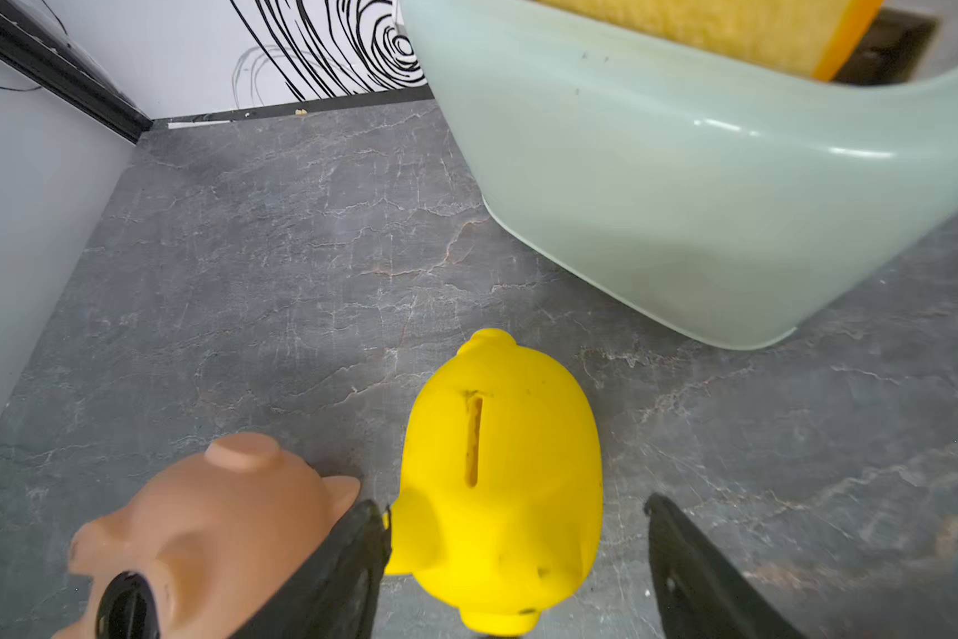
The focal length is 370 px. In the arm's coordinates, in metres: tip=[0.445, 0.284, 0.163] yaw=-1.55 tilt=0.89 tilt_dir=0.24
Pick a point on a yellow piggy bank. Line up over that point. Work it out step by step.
Yellow piggy bank: at (496, 512)
Spot straight below the gripper: (550, 502)
Gap right in the picture: about -0.019 m
Gap up in the picture: about -0.003 m
Picture right, in the arm's axes = (cos(yaw), sin(yaw)) = (cos(-1.55), sin(-1.55)) = (0.021, -1.000)
Picture up, in the arm's axes = (-sin(yaw), cos(yaw)) = (1.000, 0.021)
Move = gap right * picture right + gap up * picture up = -0.019 * (0.021, -1.000) + (-0.003) * (1.000, 0.021) = (-0.003, 0.019) m
New position = tip + move = (0.445, 0.284) + (-0.003, 0.019) = (0.442, 0.303) m
Length of the move = sqrt((-0.003)^2 + 0.019^2) = 0.019 m
Lined up before moving (within 0.02 m)? 0.019 < 0.02, so yes
